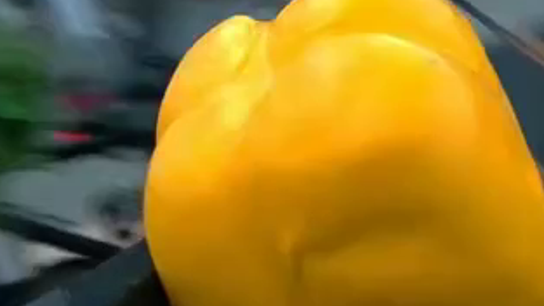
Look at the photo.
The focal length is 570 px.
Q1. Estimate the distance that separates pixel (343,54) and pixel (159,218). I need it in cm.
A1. approximately 3.6 centimetres

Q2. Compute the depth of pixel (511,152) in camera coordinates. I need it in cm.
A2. approximately 7.9 centimetres

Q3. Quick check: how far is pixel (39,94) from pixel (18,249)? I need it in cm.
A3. approximately 33.0 centimetres

